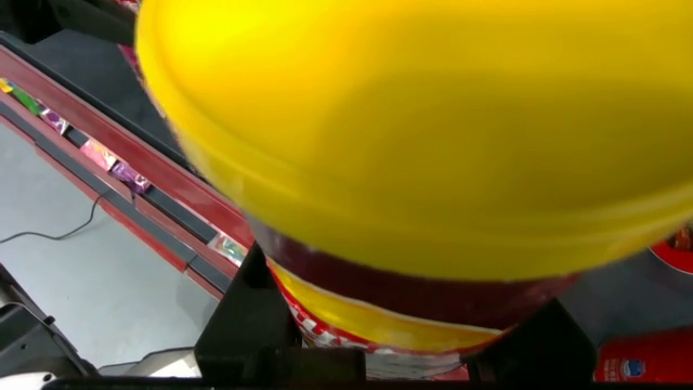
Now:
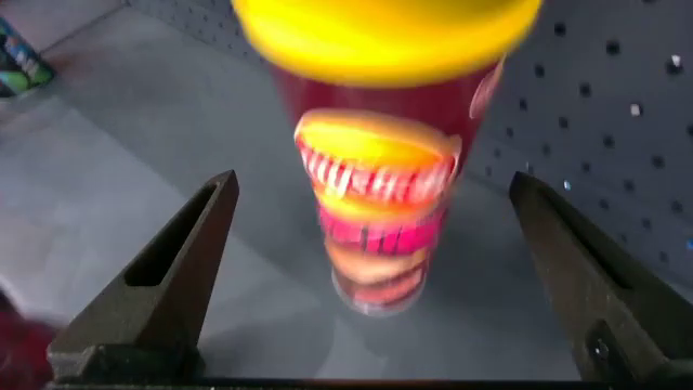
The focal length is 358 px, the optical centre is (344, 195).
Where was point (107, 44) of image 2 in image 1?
out of view
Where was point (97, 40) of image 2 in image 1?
out of view
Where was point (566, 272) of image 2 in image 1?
on the gripper
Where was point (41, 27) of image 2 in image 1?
out of view
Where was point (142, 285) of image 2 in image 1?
on the gripper
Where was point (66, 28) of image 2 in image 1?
out of view
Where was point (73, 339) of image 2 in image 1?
on the gripper
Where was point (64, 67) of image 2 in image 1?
out of view
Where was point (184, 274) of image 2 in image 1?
on the gripper
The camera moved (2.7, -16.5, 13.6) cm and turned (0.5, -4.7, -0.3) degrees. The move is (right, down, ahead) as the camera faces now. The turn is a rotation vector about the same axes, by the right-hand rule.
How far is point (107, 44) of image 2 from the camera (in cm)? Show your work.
In image 1: out of view, so can't triangulate
Depth by eye ≈ 42.6 cm
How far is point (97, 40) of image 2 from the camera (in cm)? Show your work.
In image 1: out of view, so can't triangulate
Depth by eye ≈ 43.1 cm
